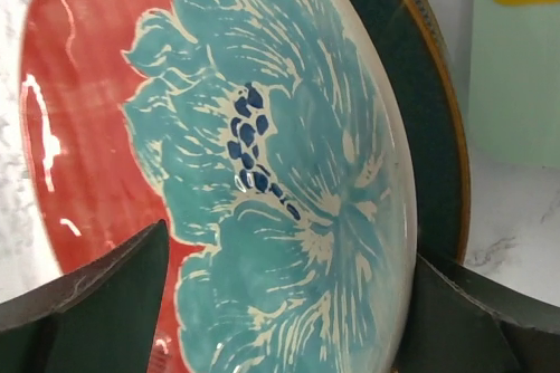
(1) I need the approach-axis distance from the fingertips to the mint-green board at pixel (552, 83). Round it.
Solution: approximately 2 cm
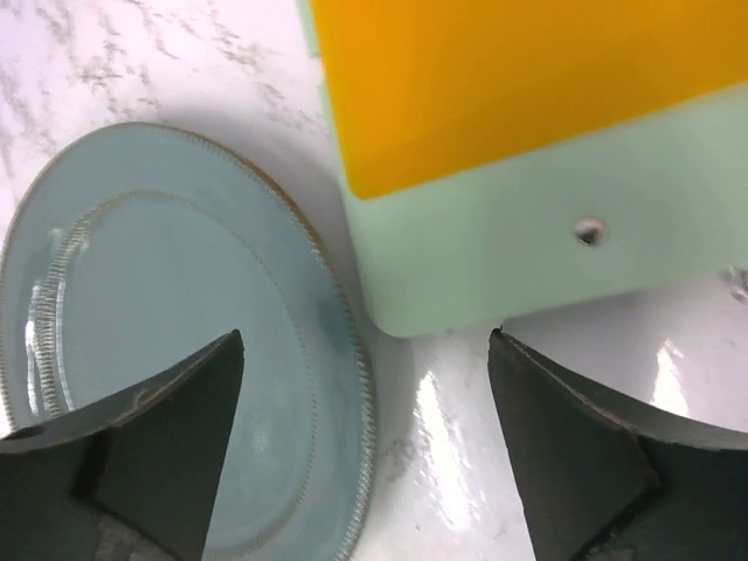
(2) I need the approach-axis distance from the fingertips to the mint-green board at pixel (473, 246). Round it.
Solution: approximately 2 cm
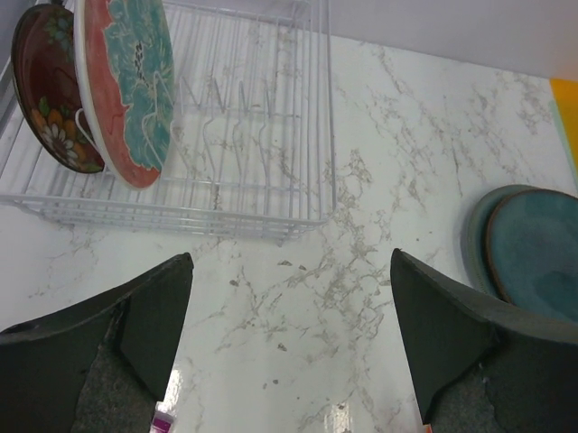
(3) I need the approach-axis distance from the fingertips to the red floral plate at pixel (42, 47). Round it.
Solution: approximately 25 cm
